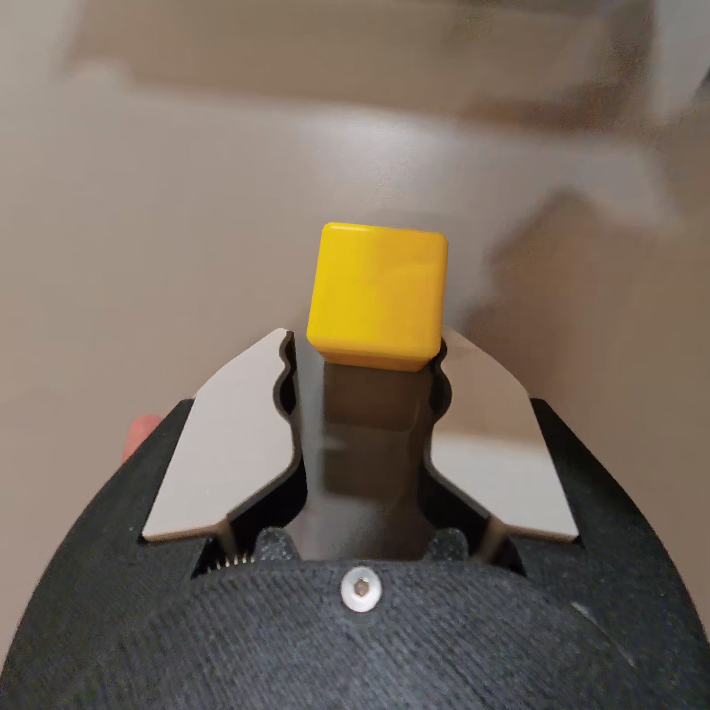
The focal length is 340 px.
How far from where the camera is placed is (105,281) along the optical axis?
6.20 inches

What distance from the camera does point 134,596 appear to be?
0.175 ft

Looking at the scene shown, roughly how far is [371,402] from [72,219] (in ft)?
0.531

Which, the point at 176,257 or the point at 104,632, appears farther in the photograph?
the point at 176,257

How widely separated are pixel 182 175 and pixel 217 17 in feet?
0.299

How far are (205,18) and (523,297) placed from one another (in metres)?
0.214

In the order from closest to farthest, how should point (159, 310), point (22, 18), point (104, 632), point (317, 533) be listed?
point (104, 632), point (317, 533), point (159, 310), point (22, 18)

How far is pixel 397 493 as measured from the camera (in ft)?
0.441

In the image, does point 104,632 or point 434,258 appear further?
point 434,258

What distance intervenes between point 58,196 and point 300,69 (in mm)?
131

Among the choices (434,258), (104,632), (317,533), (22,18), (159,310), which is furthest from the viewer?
(22,18)

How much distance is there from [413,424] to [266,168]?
0.447 feet

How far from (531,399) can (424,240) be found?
0.058 meters

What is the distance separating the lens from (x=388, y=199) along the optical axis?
15.7cm

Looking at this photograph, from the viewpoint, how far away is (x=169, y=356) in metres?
0.150

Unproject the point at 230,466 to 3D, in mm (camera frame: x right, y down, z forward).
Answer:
(-26, 24, 74)

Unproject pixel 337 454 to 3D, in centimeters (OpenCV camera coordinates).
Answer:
(-0.7, 4.1, 13.9)

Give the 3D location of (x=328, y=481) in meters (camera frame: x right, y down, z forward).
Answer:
(-0.010, 0.051, 0.137)

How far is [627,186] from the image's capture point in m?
0.152

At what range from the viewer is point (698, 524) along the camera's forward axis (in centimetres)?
12.6

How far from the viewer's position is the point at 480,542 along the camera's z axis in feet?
0.213

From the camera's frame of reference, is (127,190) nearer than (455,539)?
No

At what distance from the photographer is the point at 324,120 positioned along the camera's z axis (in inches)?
6.55
